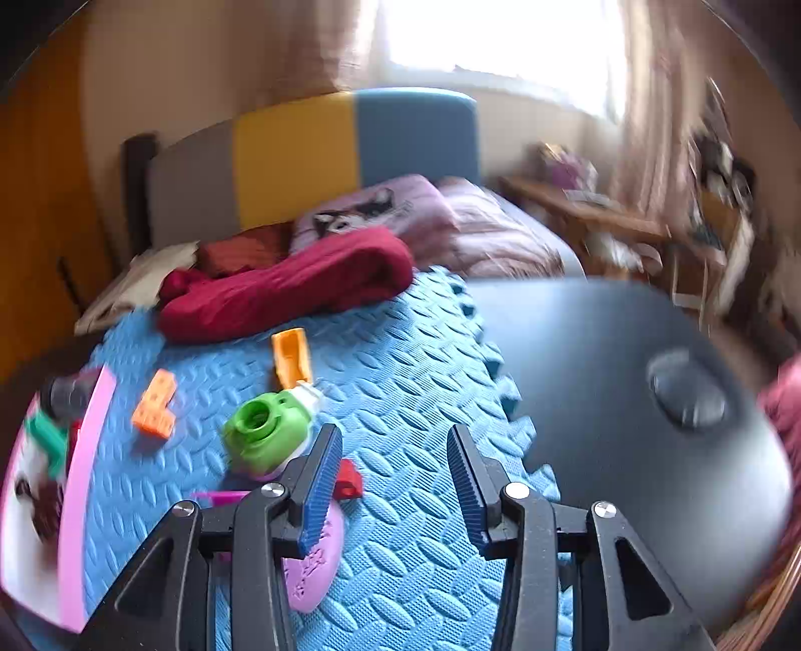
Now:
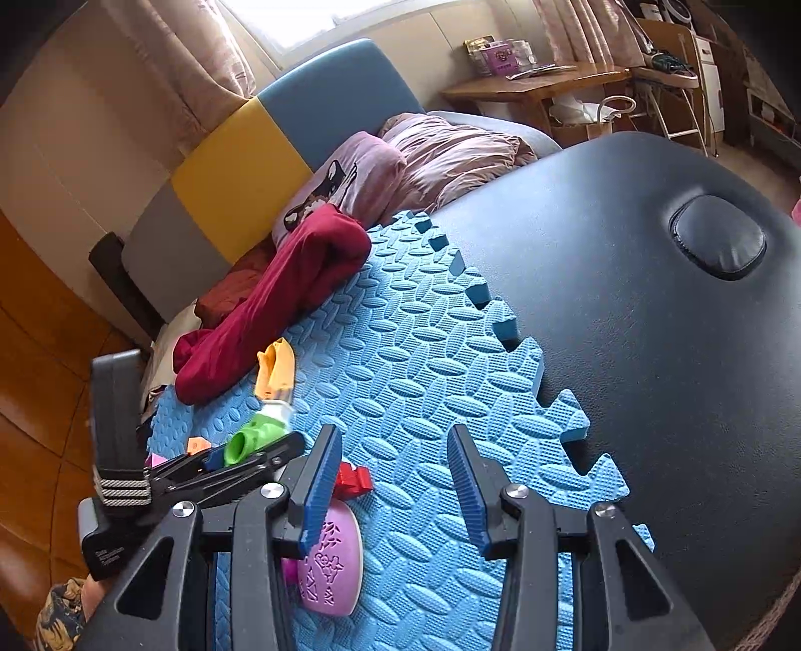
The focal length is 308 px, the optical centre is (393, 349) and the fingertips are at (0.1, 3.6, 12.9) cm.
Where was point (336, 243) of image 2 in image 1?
[390, 266]
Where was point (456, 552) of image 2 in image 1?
[431, 573]
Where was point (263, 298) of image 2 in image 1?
[296, 278]
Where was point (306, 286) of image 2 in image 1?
[344, 289]
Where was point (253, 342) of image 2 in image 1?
[265, 313]
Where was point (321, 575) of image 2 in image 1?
[298, 565]
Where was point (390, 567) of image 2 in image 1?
[361, 574]
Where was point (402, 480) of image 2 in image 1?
[393, 497]
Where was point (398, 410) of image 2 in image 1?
[402, 435]
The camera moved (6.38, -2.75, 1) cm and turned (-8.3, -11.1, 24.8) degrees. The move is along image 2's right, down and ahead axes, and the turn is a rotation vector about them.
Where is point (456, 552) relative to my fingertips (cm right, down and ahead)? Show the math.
Match in image 1: (431, 573)
Lens distortion: too large to triangulate
Depth ~ 13.8 cm
Right of the camera ~ 3.4 cm
Down from the camera ~ 11.0 cm
Offset = (right, down, depth) - fingertips = (3.4, 11.0, 13.8) - (0.1, 3.6, 12.9) = (3.3, 7.4, 0.9) cm
Would the fingertips close on that exact spot? no
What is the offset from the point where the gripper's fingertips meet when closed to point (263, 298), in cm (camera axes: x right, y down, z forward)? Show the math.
Match in image 1: (296, 278)
Lens distortion: too large to triangulate
Depth ~ 30.4 cm
Right of the camera ~ -13.9 cm
Down from the camera ~ -5.5 cm
Offset = (right, down, depth) - fingertips = (-13.9, -5.5, 30.4) - (0.1, 3.6, 12.9) = (-14.0, -9.1, 17.5) cm
Would the fingertips close on that exact spot? no
